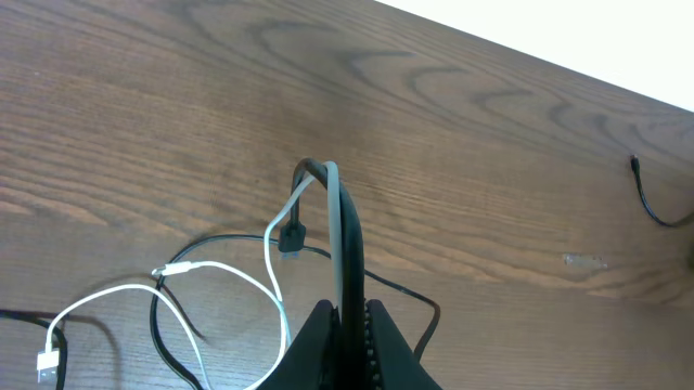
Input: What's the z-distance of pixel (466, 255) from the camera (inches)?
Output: It's 17.4 in away.
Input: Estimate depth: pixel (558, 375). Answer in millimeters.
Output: It's 447 mm away.
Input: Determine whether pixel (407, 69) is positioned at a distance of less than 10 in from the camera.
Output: no
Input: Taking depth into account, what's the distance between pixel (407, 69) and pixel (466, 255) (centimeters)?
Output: My estimate is 25.5 cm.
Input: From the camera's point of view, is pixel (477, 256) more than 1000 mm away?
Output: no
